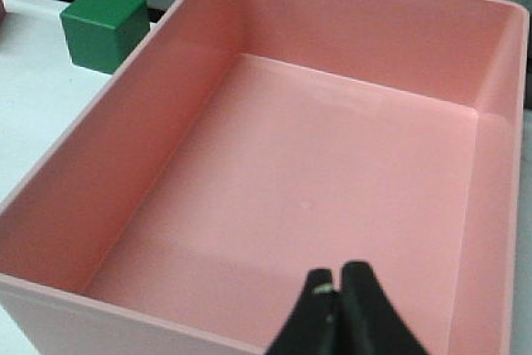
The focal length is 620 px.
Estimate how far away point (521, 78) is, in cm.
40.9
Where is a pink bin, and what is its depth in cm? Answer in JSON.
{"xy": [315, 114], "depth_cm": 50.8}
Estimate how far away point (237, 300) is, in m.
0.380
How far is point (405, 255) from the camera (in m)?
0.417
